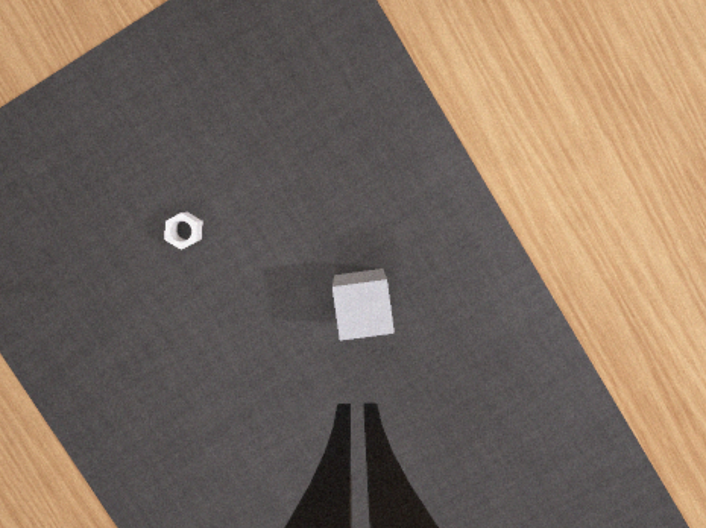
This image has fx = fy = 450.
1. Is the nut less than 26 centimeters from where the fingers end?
Yes.
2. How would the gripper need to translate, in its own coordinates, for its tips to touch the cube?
Head 0.3 centimeters right, 1.3 centimeters up and 7.4 centimeters forward.
